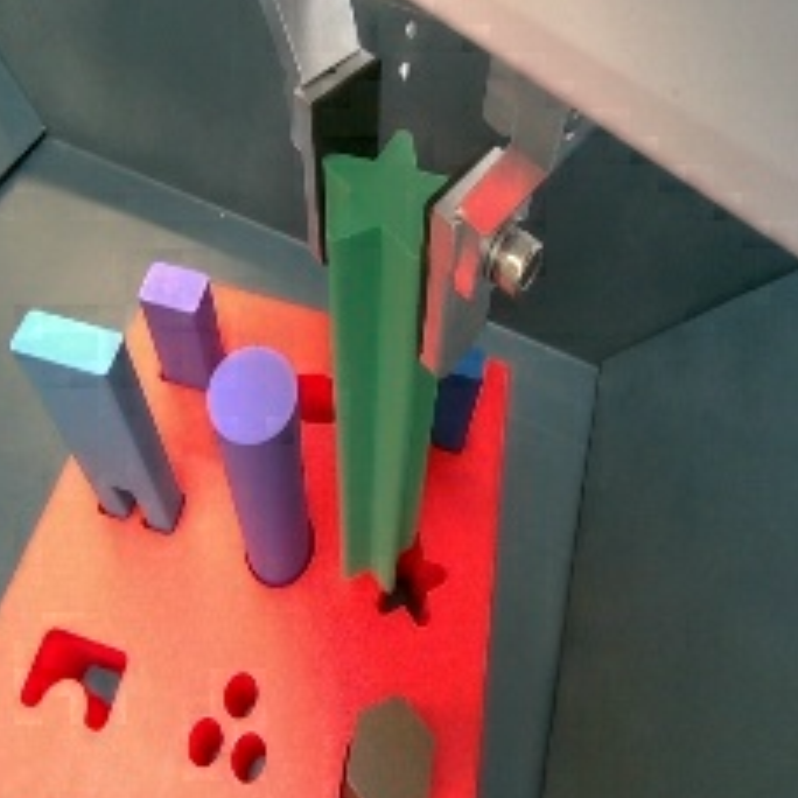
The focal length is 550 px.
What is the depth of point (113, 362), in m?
0.20
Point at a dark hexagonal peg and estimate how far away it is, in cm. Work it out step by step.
Location: (386, 768)
Edges: (348, 761), (431, 773)
Apparent size = sqrt((431 - 348)^2 + (773 - 761)^2) = 84 px
Real size: about 3.0 cm
Depth = focal length * real size / apparent size = 550 * 3.0 / 84 = 19.6 cm
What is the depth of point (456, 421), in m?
0.29
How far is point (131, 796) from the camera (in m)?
0.23
